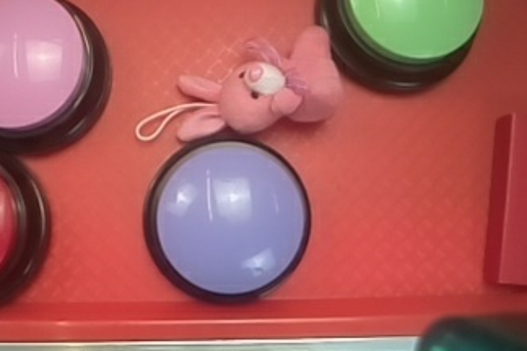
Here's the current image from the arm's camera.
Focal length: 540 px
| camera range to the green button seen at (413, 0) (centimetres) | 26.0 |
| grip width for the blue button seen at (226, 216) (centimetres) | 8.2 |
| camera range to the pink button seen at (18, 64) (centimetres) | 26.3 |
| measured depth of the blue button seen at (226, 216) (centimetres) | 25.7 |
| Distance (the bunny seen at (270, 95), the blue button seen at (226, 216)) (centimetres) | 6.3 |
